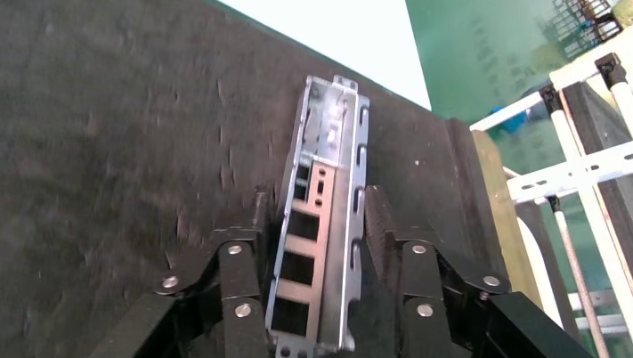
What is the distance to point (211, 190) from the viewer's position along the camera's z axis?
162 mm

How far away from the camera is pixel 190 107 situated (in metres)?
0.170

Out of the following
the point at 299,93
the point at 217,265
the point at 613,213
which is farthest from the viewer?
the point at 613,213

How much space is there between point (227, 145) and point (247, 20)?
8.5cm

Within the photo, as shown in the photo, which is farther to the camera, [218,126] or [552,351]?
[218,126]

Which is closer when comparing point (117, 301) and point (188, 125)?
point (117, 301)

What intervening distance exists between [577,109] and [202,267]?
99.9 centimetres

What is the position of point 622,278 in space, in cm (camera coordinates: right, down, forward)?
(55.8, 18.2, 72.5)

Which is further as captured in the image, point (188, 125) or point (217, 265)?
point (188, 125)

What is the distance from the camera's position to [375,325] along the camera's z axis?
194 millimetres

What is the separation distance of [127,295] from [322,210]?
8.8 cm

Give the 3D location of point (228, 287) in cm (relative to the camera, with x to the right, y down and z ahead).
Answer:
(-2.3, 2.8, 10.0)

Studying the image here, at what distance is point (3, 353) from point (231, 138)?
11.4cm

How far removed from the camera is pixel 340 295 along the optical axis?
0.149 meters

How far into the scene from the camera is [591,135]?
0.855 meters

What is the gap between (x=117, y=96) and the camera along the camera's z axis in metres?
0.149

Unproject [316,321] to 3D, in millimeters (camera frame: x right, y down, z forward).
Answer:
(0, 55, 149)

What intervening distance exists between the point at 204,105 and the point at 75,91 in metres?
0.053

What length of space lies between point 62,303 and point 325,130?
141 mm

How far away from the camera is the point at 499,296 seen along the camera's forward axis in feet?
0.330

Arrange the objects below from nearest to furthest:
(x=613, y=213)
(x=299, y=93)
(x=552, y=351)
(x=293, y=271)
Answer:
(x=552, y=351) < (x=293, y=271) < (x=299, y=93) < (x=613, y=213)

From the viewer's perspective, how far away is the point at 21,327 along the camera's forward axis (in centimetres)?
10.2

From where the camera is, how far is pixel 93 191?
130 millimetres
